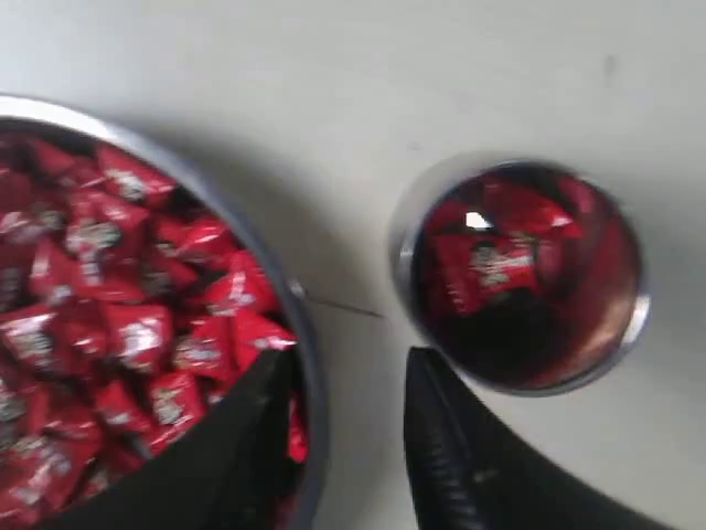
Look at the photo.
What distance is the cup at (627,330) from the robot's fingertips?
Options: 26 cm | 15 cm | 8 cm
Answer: 8 cm
